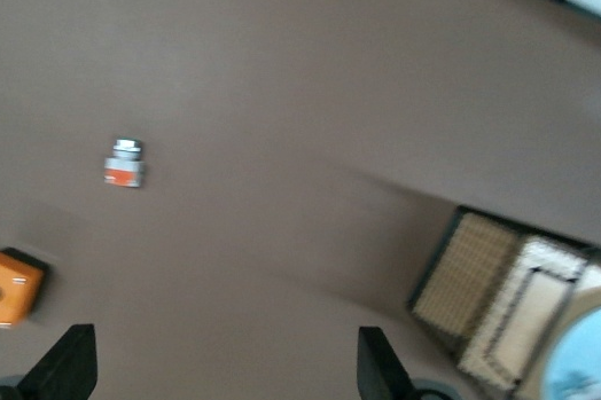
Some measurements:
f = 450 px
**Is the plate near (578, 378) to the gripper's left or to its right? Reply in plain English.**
With the gripper as reference, the plate near (578, 378) sits to the right.

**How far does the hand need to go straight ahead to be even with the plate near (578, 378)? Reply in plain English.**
For the fingertips to be even with the plate near (578, 378), the arm must advance 25.3 cm.

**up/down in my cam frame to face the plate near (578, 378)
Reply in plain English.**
In this camera frame, the fingers aim at the plate near (578, 378) once they move down.

